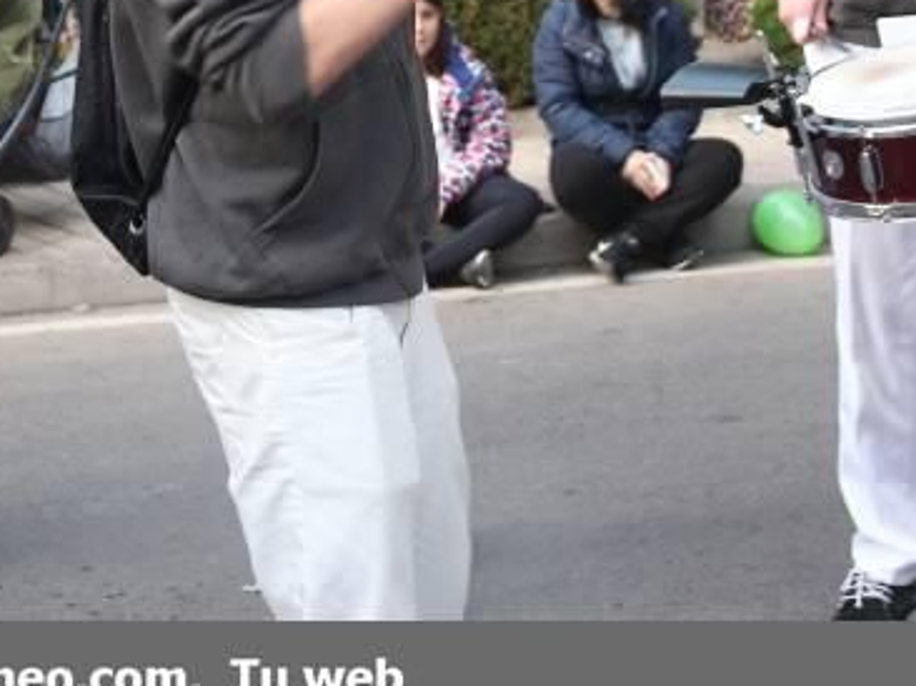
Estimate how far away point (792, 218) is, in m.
7.727
